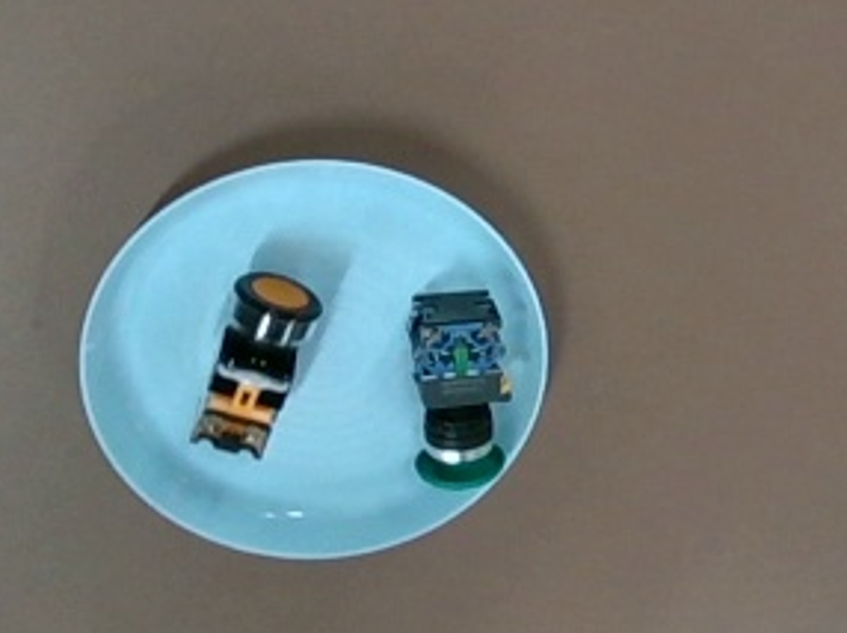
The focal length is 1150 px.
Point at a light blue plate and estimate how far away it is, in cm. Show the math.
Pixel: (374, 238)
Endpoints: (81, 359), (546, 359)
Size in pixels = 546 - 81 = 465 px
Real size ~ 18.4 cm
Depth = focal length * real size / size in pixels = 1150 * 18.4 / 465 = 45.5 cm
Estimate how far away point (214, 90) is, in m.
0.425
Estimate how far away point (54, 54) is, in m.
0.408
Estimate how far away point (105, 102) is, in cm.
41.9
